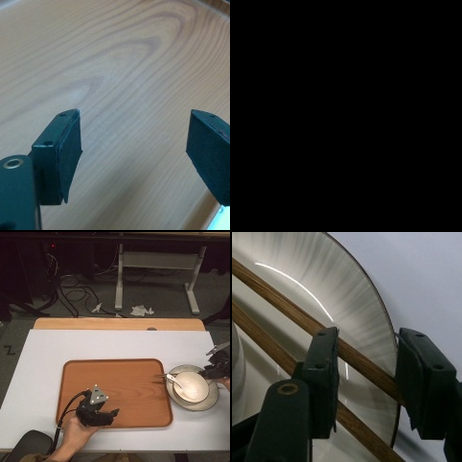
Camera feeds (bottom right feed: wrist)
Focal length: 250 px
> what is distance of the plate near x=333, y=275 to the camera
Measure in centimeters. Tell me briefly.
It's roughly 12.9cm from the lens.
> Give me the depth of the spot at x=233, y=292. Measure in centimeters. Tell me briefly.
Roughly 12.9cm.
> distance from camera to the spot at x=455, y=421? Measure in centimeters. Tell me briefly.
Around 7.0cm.
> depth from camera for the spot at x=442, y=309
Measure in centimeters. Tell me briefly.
Depth: 15.6cm.
